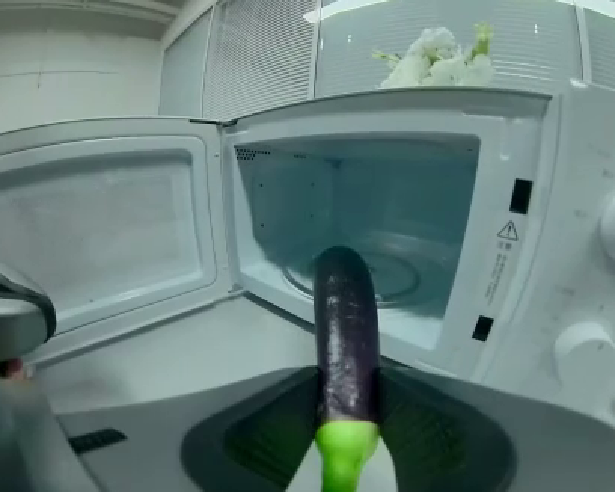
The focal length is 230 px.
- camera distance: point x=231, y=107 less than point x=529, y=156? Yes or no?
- No
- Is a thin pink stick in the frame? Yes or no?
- No
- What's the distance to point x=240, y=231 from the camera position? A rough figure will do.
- 327 mm
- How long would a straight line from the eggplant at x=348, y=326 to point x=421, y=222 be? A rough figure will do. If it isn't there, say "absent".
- 368 mm
